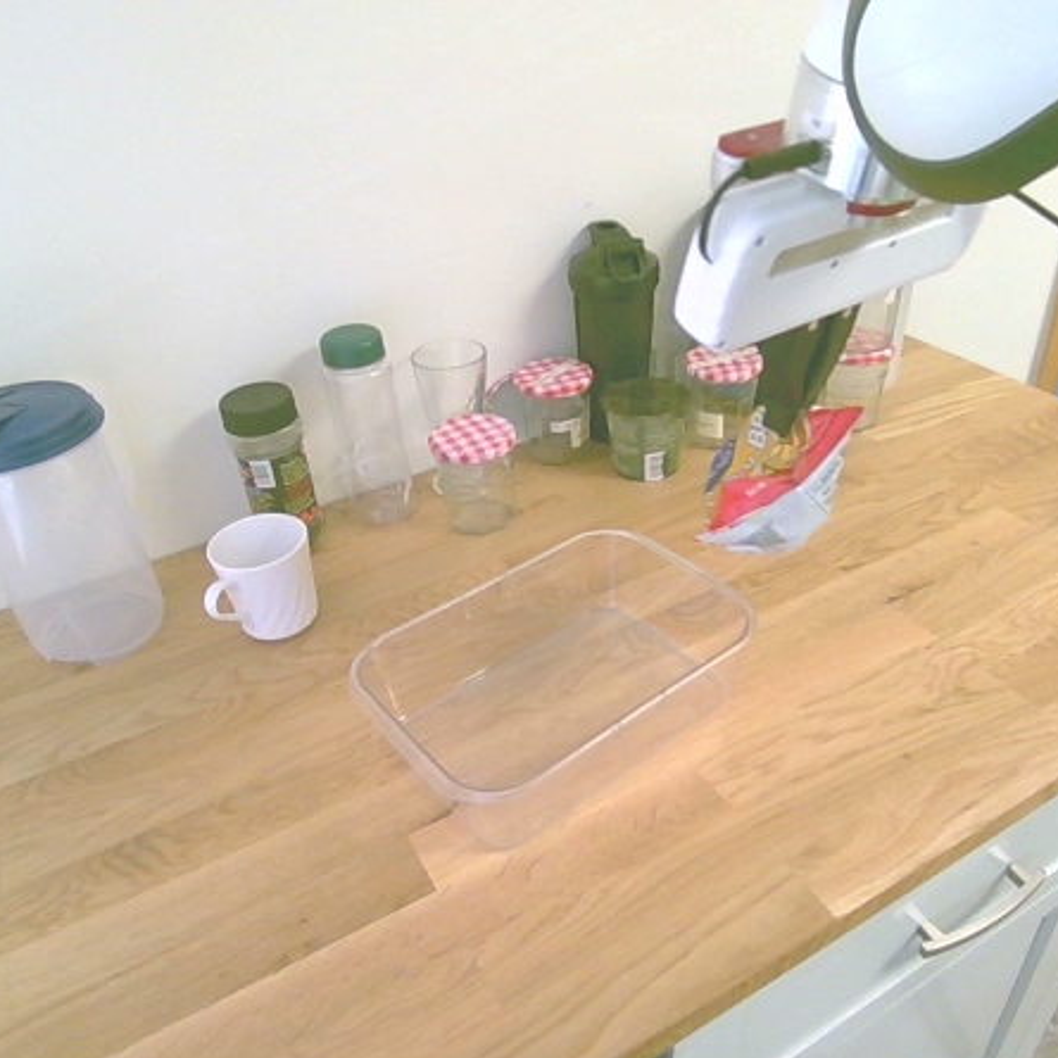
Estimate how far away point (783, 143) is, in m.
0.48
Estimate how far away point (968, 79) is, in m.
0.31
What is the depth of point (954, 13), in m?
0.30
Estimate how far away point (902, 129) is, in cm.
33.3
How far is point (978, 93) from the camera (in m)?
0.31
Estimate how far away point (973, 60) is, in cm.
30.6
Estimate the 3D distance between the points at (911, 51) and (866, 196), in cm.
15.0
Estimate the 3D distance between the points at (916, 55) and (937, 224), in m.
0.24
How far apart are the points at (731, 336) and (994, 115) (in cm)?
19.5
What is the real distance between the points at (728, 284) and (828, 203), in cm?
6.5
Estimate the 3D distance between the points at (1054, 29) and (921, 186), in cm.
6.5
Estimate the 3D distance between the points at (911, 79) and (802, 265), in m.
0.17
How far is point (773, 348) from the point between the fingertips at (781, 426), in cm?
6.7
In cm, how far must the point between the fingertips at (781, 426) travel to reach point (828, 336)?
7.6
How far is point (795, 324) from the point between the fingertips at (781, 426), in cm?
9.6
